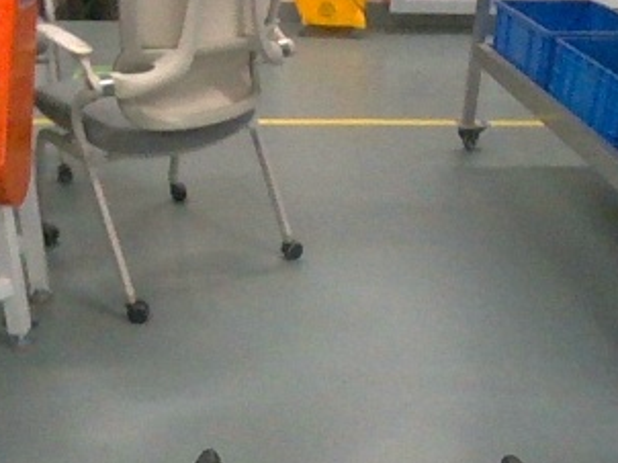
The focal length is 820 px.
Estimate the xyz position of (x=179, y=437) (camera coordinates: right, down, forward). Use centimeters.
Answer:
(-25.9, 40.9, 159.5)

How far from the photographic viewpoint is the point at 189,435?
63.11 inches

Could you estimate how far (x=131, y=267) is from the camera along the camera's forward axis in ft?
7.206

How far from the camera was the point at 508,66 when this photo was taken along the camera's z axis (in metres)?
2.647

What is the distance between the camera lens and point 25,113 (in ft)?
5.184

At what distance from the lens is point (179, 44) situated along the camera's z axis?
5.806 ft

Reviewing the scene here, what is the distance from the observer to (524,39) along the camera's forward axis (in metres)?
2.568

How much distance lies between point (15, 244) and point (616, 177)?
137.5 centimetres

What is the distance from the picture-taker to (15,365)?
1778mm

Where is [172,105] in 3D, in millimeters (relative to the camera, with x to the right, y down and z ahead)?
(-308, -279, 1865)

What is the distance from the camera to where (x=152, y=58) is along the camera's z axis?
5.845 ft

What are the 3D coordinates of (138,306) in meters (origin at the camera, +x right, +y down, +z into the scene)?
(-0.408, 0.180, 1.935)

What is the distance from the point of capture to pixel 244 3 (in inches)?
73.04
